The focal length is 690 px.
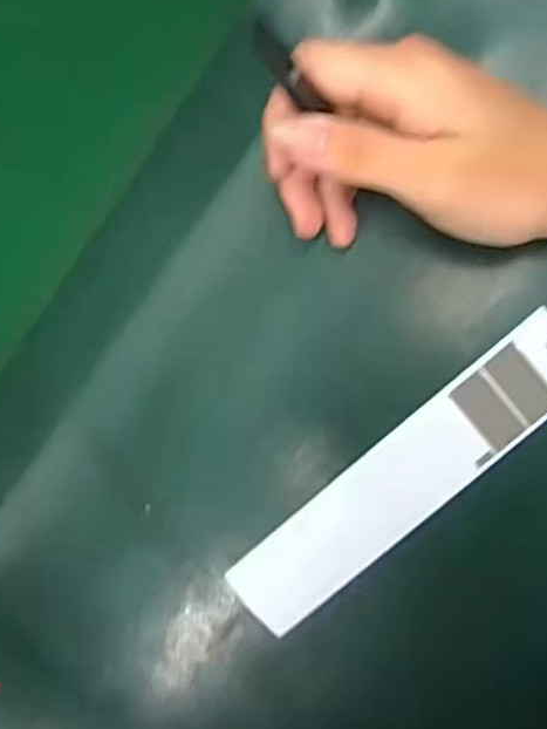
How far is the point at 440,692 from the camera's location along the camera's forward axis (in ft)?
1.27

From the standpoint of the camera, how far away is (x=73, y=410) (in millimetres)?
384

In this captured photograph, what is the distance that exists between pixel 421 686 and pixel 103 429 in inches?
9.35

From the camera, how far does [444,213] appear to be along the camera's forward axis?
0.28m

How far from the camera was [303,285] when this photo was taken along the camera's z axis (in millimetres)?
355

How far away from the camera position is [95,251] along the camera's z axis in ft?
1.24

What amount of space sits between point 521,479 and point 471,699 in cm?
13.6

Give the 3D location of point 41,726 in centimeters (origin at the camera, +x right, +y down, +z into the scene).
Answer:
(-13.2, 20.7, 39.4)

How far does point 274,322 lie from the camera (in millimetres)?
361

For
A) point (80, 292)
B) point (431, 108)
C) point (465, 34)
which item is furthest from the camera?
point (80, 292)

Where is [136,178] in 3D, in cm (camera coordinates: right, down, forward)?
(-6.6, -9.0, 37.3)

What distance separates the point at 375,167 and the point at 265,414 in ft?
0.46

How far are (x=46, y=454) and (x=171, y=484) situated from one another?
0.224 ft

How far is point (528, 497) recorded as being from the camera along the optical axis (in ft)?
1.25

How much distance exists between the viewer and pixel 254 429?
0.37 meters

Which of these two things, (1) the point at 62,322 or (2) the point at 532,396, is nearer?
(2) the point at 532,396

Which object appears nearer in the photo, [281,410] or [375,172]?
[375,172]

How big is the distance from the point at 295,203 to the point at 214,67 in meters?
0.09

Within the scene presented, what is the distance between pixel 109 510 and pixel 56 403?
2.46 inches

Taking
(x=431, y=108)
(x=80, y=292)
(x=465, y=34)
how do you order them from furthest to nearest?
(x=80, y=292)
(x=465, y=34)
(x=431, y=108)

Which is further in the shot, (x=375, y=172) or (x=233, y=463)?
(x=233, y=463)

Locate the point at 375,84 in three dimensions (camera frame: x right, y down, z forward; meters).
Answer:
(0.040, -0.105, 0.276)

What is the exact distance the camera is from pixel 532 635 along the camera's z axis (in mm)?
378
